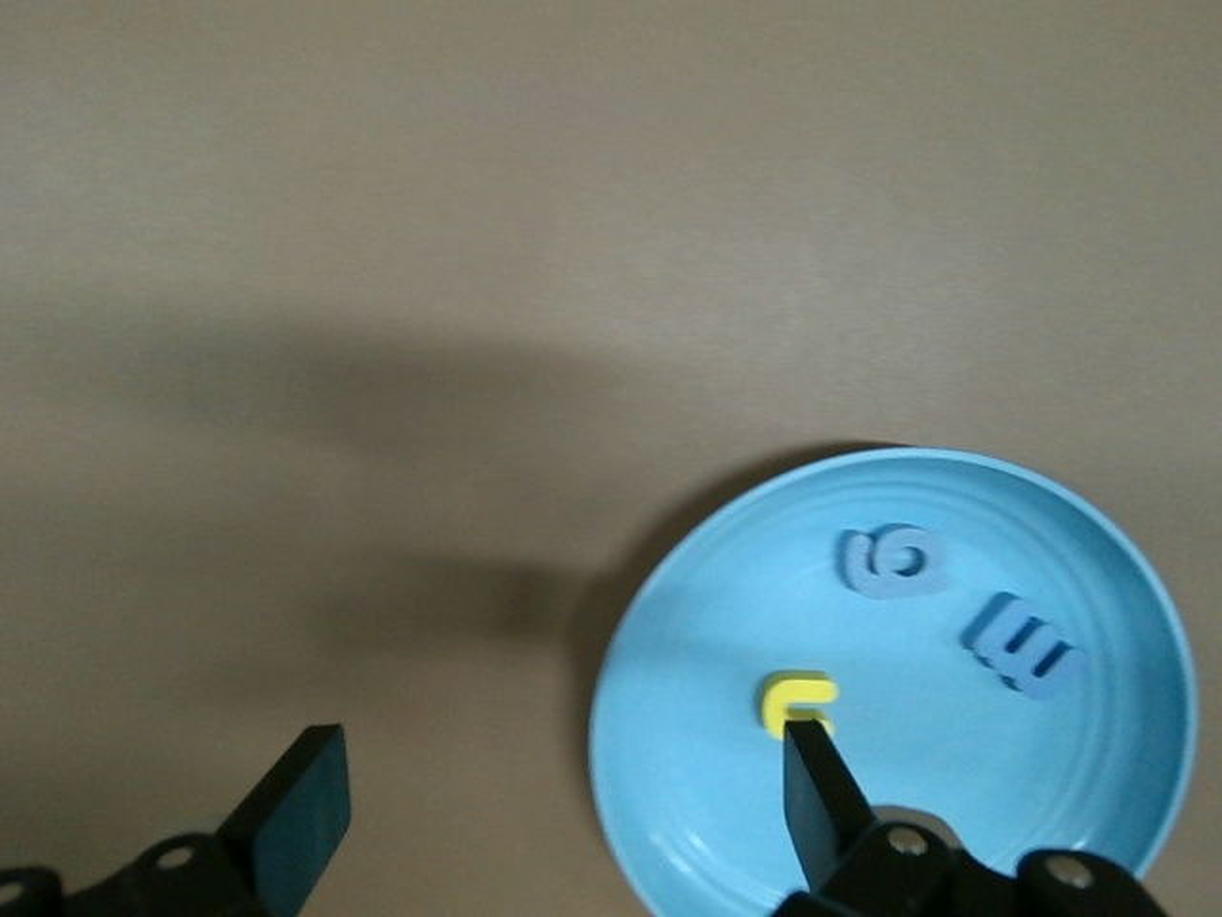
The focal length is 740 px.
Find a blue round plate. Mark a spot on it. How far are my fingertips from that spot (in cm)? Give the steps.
Where the fingertips would meet: at (566, 730), depth ≈ 16.4 cm
Blue round plate: at (661, 763), depth ≈ 25.3 cm
Forward = object depth - fingertip depth = 25.3 - 16.4 = 8.9 cm
Right of the fingertips ≈ 2.7 cm
Down from the fingertips ≈ 4.4 cm
Distance = sqrt(forward^2 + right^2 + down^2) = sqrt(8.9^2 + 2.7^2 + 4.4^2) = 10.3 cm
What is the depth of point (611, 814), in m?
0.241
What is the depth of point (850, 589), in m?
0.250
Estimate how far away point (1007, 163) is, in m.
0.236
